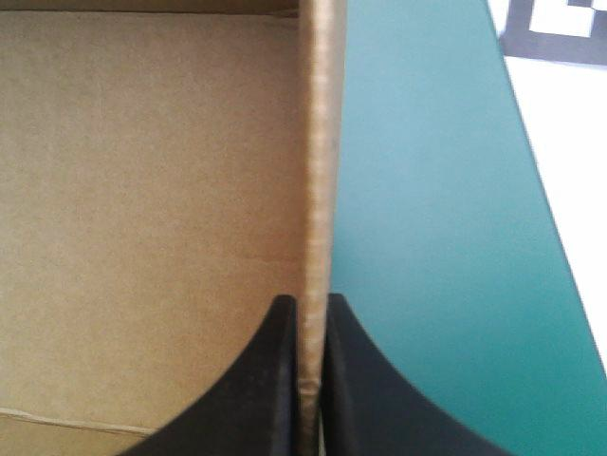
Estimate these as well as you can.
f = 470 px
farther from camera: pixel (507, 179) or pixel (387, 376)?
pixel (507, 179)
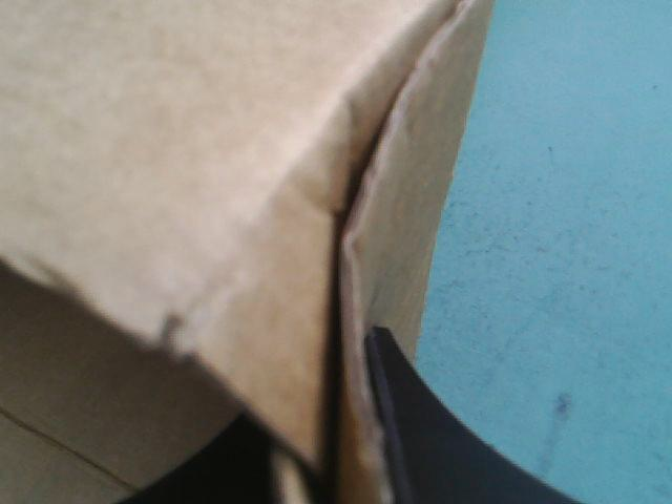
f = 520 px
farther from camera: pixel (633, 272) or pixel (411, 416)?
pixel (633, 272)
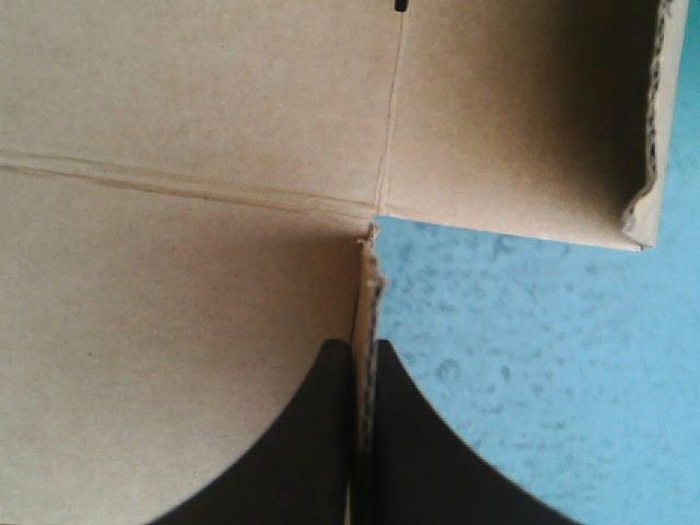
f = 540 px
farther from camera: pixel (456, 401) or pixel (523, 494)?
pixel (456, 401)
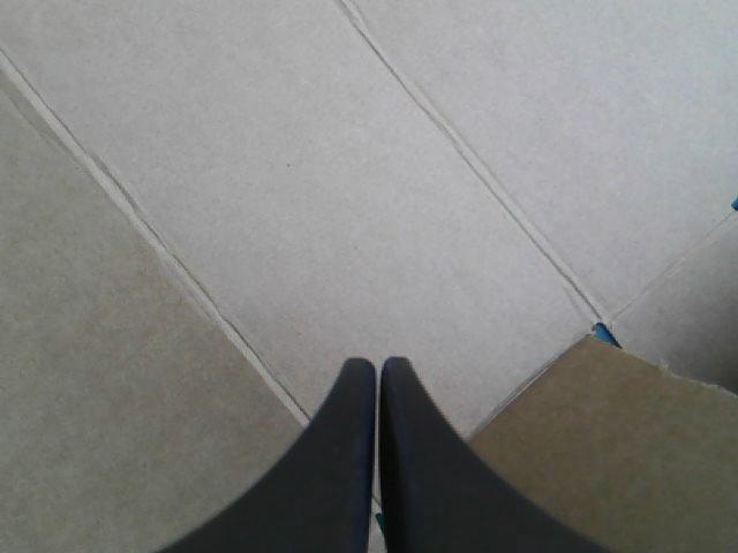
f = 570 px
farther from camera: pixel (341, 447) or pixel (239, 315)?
pixel (239, 315)
